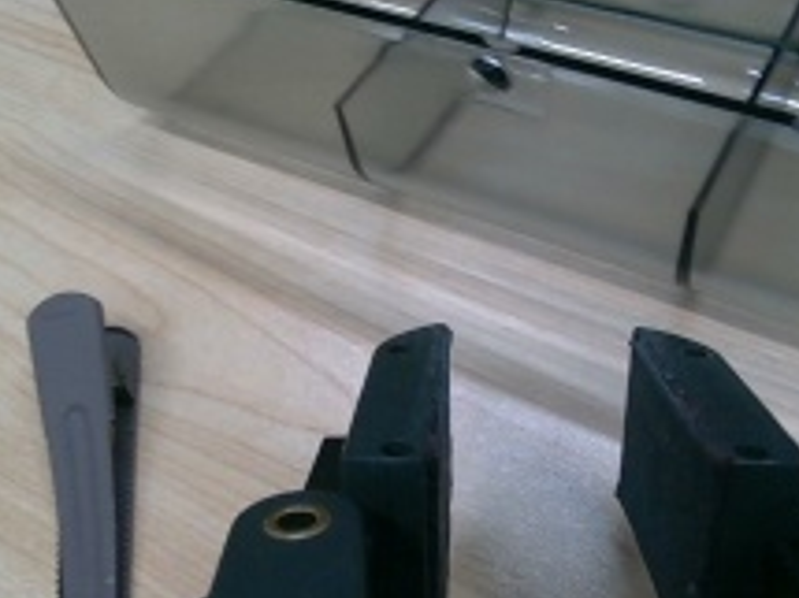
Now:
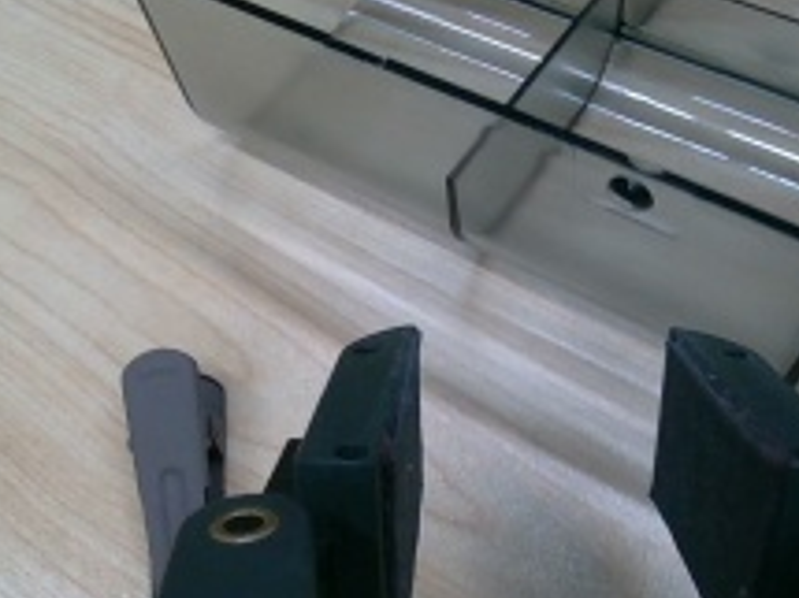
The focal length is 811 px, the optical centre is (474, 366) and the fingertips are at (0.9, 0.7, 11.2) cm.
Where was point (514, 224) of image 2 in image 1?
[426, 165]
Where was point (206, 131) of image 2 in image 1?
[130, 116]
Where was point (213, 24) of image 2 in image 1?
out of view
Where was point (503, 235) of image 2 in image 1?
[413, 174]
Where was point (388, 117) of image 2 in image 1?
[293, 70]
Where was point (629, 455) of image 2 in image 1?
[535, 365]
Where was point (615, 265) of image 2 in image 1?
[520, 192]
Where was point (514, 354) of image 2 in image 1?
[425, 285]
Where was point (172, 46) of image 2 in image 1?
[81, 21]
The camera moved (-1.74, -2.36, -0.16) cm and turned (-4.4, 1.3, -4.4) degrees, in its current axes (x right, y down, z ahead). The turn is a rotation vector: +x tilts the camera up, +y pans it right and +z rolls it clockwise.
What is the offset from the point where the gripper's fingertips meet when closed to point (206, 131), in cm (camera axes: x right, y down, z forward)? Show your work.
Match in image 1: (130, 116)
Lens distortion: small
With the camera's turn undone = (130, 116) rotated by (4.4, -1.3, 4.4) degrees = (121, 15)
Disparity in y = 15 − 131 = -116 px
Pixels from centre = 15 − 366 = -351 px
Depth = (focal length × move down − pixels from centre × move ahead) / disparity = (811 × (-2.36) − (-351) × (-0.16)) / (-116) = (-1913.96 − 56.16) / (-116) = -1970.12 / (-116) = 17.0 cm
Right of the camera = (x − centre x) × depth / focal length = (206 − 474) × 17.0 / 811 = -5.6 cm
Down from the camera = (y − centre y) × depth / focal length = (131 − 366) × 17.0 / 811 = -4.9 cm
From the fingertips = (right, down, depth) − fingertips = (-5.6, -4.9, 17.0) − (0.9, 0.7, 11.2) = (-6.5, -5.6, 5.8) cm
Is that point where the fingertips would close? no
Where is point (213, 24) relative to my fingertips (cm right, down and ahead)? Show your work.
Match in image 1: out of view, so can't triangulate
Depth by eye ≈ 12.6 cm
Right of the camera = (x − centre x) × depth / focal length = (213 − 474) × 12.6 / 811 = -4.1 cm
Down from the camera = (y − centre y) × depth / focal length = (24 − 366) × 12.6 / 811 = -5.3 cm
From the fingertips = (right, down, depth) − fingertips = (-4.1, -5.3, 12.6) − (0.9, 0.7, 11.2) = (-5.0, -6.0, 1.4) cm
Is that point where the fingertips would close? no
